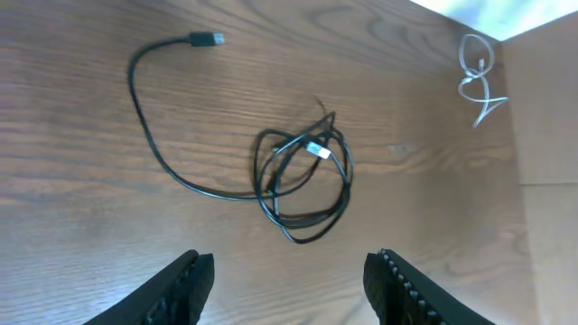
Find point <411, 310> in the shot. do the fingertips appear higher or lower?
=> The fingertips are higher in the shot.
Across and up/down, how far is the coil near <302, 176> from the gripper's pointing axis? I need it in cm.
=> Shift 1.6 centimeters right and 12.3 centimeters down.
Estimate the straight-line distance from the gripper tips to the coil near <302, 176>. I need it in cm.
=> It's 31.1 centimeters.
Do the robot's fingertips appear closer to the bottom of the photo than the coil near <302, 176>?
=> Yes.
